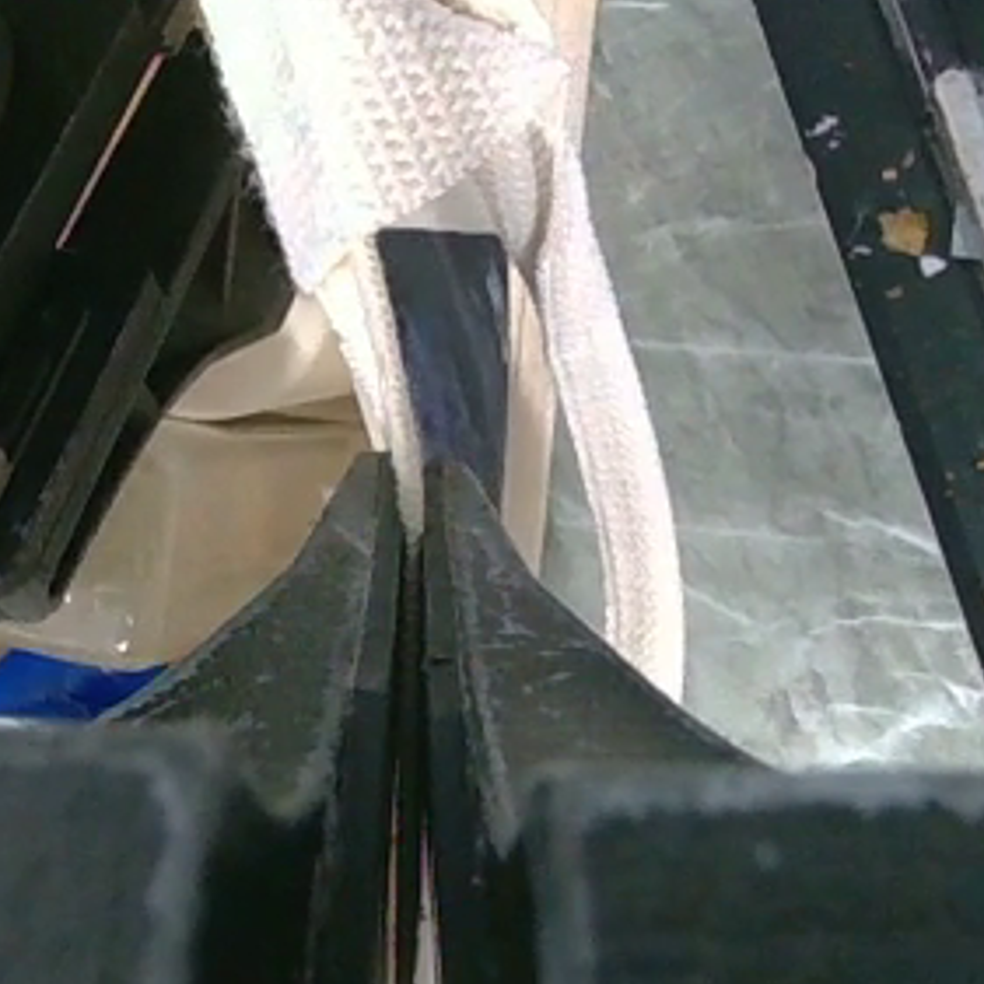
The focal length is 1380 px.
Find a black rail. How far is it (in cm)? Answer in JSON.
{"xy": [856, 138], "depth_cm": 39.4}
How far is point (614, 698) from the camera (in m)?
0.085
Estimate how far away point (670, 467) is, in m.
0.392
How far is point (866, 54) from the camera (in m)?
0.395
